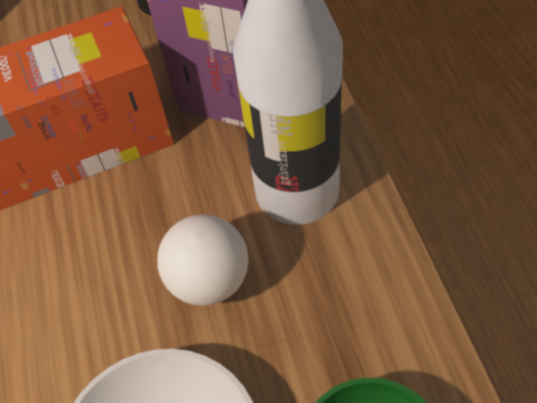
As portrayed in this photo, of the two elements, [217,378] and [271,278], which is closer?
[217,378]

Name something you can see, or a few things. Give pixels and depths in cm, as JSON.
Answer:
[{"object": "ball", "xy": [202, 259], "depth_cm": 40.5}]

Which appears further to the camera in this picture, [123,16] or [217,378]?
[123,16]

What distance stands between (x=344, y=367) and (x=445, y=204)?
3.808ft

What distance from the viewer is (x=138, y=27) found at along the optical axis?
59.6 cm

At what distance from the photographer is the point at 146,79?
1.506 ft

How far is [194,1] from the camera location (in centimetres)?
43.4

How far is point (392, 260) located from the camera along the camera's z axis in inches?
17.92

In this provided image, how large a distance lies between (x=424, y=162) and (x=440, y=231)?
7.28 inches

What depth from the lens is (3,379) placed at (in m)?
0.43

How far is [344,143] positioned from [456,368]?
18.3 centimetres

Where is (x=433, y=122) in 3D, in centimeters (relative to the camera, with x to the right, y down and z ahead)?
(39.5, -19.0, 165.0)

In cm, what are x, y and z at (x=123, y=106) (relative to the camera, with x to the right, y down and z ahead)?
(-9.9, -6.5, 46.9)

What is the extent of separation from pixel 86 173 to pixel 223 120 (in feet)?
0.36

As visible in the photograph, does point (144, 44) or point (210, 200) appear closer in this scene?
point (210, 200)

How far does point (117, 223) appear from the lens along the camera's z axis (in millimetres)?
486

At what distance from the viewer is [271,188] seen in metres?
0.45

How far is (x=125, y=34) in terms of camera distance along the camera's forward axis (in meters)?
0.46
